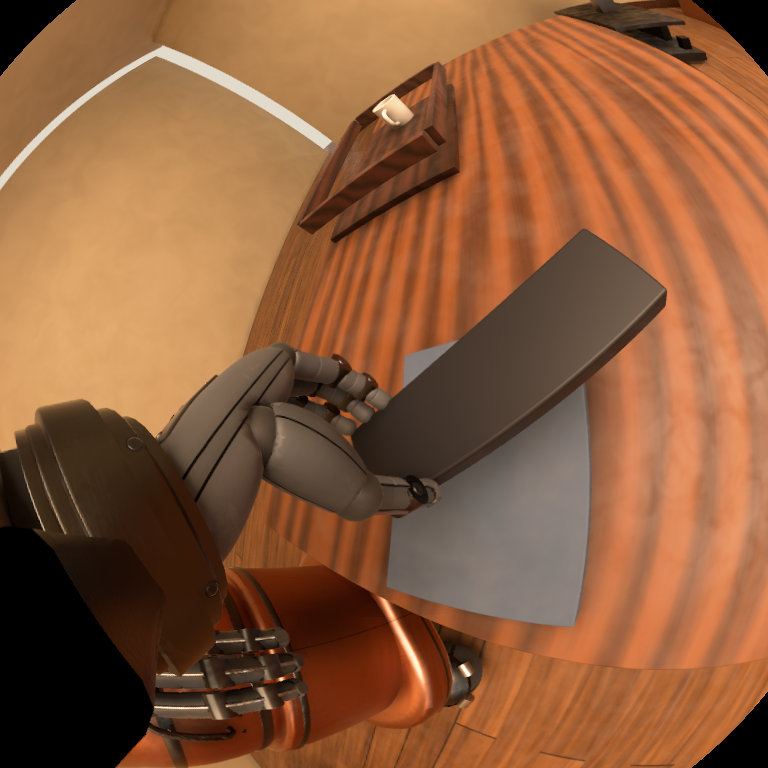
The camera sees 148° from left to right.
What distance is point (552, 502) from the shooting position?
156 mm

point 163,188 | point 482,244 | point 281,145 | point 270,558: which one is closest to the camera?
point 482,244

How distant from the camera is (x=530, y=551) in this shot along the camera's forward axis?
154 mm

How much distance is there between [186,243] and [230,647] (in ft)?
9.224

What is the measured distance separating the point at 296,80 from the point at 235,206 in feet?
5.480

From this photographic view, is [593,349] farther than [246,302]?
No

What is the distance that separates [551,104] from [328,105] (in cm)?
345.6

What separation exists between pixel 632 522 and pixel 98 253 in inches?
114.84

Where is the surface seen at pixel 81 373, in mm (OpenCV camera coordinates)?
(-2167, -75, 1330)

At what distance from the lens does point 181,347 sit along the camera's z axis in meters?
1.948

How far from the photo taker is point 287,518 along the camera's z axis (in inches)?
15.26

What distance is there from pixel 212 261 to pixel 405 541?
272.7 cm

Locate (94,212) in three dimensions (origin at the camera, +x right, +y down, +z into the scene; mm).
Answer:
(-2368, -1403, 1284)

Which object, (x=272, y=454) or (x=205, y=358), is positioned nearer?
(x=272, y=454)

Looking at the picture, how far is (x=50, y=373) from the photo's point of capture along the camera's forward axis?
3.704 feet

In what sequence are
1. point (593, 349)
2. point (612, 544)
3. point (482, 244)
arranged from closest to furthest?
point (593, 349) → point (612, 544) → point (482, 244)

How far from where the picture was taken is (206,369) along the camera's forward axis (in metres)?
2.097

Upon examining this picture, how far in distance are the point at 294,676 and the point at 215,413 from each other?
1.435 feet

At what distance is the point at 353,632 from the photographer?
0.363 meters

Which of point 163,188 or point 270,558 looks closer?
point 270,558

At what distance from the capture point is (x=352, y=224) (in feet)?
1.650

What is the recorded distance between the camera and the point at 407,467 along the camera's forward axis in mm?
144

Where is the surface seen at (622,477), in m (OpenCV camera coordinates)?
(0.157, 0.061, 0.144)
